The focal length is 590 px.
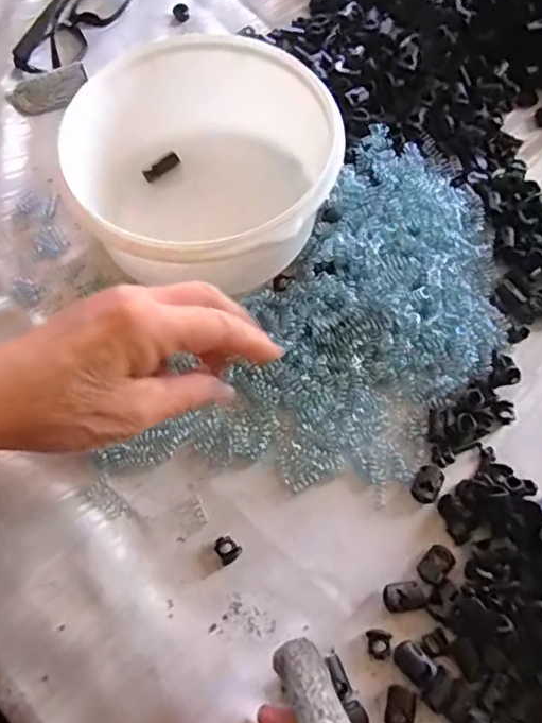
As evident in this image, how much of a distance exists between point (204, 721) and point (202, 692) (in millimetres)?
12

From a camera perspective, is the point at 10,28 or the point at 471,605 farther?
the point at 10,28

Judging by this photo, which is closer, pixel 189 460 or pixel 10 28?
pixel 189 460

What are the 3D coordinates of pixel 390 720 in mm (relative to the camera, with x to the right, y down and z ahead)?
(56, 172, 299)

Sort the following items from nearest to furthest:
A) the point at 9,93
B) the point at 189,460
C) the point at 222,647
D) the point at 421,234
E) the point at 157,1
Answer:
the point at 222,647, the point at 189,460, the point at 421,234, the point at 9,93, the point at 157,1

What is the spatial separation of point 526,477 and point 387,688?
5.33 inches

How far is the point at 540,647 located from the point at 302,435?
15.3 cm

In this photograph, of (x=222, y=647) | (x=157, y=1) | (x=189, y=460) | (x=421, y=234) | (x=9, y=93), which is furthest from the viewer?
(x=157, y=1)

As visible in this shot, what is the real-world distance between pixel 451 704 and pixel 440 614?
1.54 inches

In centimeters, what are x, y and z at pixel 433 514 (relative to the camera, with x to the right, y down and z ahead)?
(8.8, 8.4, 33.9)

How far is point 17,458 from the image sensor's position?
319 millimetres

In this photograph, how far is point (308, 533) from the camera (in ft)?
1.086

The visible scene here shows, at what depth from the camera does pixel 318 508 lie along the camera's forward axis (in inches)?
13.21

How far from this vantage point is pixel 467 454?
0.352 metres

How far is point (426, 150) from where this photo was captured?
1.355 ft

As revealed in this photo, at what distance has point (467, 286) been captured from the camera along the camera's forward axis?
374 mm

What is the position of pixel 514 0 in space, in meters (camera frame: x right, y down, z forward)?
(0.173, -0.259, 0.427)

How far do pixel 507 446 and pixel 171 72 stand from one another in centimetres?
30.5

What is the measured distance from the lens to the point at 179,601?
12.17 inches

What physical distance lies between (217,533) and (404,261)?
191 mm

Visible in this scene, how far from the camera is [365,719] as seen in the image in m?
0.297

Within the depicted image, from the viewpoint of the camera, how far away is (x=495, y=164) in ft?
1.372

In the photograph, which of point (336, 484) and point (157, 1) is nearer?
point (336, 484)
